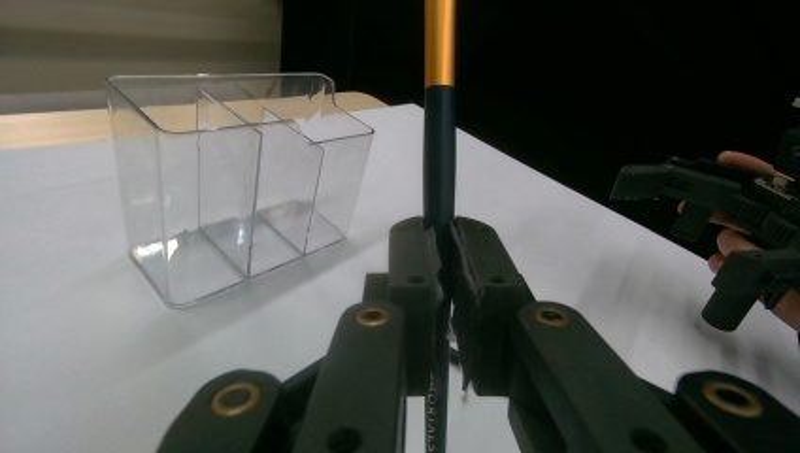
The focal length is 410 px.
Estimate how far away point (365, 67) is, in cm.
130.8
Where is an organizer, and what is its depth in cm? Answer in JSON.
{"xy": [242, 150], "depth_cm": 18.7}
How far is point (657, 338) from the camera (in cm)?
30.3
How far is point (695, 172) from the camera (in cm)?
28.3
